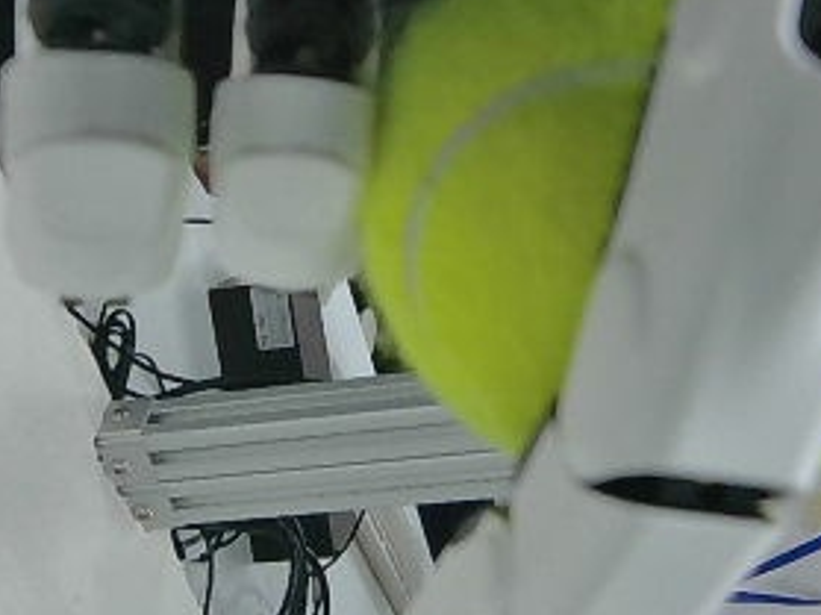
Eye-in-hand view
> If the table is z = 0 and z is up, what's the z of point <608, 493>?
29.6 cm
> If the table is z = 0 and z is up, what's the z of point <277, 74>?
26.6 cm
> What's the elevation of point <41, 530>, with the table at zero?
0.0 cm
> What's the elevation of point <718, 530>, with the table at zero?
30.4 cm
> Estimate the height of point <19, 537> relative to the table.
0.0 cm
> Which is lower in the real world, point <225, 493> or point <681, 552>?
point <225, 493>
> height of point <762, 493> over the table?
30.7 cm
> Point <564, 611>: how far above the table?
29.1 cm
